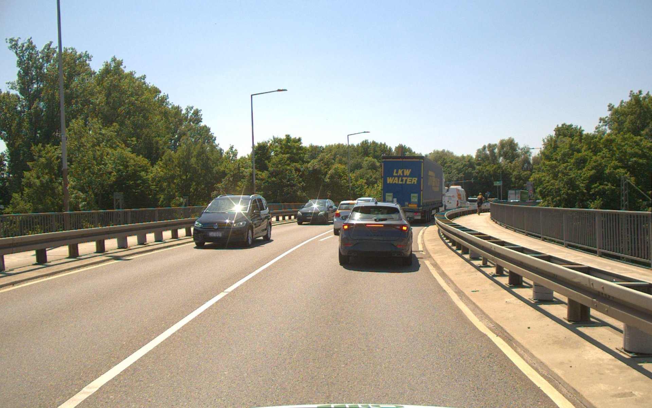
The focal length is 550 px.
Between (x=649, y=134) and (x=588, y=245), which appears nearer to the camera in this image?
(x=588, y=245)

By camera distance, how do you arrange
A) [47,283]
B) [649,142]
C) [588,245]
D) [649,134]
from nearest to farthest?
1. [47,283]
2. [588,245]
3. [649,142]
4. [649,134]

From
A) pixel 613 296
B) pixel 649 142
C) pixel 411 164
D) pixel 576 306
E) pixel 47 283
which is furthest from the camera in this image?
pixel 649 142

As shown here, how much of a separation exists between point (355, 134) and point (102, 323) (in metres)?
57.0

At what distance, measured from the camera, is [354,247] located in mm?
11967

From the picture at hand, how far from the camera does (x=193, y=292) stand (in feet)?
30.2

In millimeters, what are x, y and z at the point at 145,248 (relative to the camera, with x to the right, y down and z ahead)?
(-5591, 1364, 16510)

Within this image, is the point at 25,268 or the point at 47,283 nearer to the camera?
the point at 47,283

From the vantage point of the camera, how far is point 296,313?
7.47 m

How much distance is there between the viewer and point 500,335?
615cm

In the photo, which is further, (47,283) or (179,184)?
(179,184)

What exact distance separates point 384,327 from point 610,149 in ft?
237

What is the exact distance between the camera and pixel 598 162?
222ft

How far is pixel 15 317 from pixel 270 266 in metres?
6.13

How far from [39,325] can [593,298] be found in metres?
6.35

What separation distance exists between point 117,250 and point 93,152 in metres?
51.2

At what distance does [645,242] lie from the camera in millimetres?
10232

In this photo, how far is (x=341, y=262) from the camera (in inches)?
507

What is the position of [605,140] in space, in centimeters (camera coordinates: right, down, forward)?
(3629, -761, 7248)

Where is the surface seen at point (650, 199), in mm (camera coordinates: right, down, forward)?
(39230, -122, 67414)

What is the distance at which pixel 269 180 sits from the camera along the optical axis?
60.2 meters

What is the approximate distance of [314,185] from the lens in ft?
202

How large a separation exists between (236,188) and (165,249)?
50.0 metres
